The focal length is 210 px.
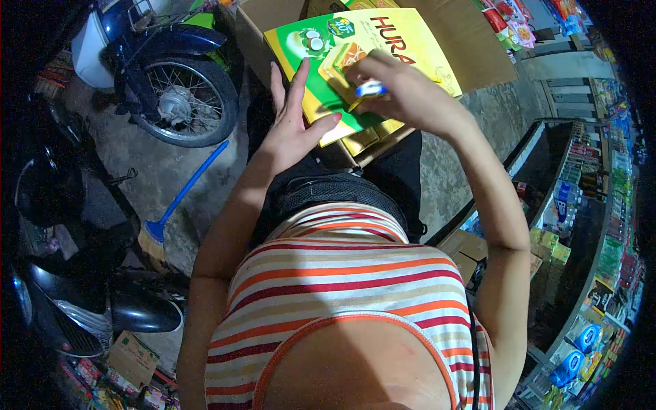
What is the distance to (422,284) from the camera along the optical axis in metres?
0.169

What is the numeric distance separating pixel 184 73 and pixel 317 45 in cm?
57.4

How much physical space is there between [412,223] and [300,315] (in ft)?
1.383

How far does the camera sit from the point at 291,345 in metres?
0.134

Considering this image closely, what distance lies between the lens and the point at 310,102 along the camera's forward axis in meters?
0.255

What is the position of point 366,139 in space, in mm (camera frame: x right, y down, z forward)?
(64, -127, 352)

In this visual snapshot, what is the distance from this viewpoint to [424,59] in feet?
0.876

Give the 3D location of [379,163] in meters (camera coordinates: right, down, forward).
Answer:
(0.119, -0.117, 0.498)

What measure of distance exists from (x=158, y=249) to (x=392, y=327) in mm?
1289

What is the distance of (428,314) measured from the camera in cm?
15.2

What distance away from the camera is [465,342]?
134 millimetres

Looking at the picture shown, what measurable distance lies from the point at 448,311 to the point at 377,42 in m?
0.376

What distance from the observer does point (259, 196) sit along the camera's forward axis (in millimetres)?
271

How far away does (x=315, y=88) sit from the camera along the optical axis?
0.829 feet

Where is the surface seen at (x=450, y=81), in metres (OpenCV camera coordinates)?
(0.220, -0.239, 0.286)

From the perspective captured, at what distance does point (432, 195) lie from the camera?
1.131 m

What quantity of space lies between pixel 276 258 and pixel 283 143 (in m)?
0.137

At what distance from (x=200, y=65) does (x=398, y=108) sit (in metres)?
0.659
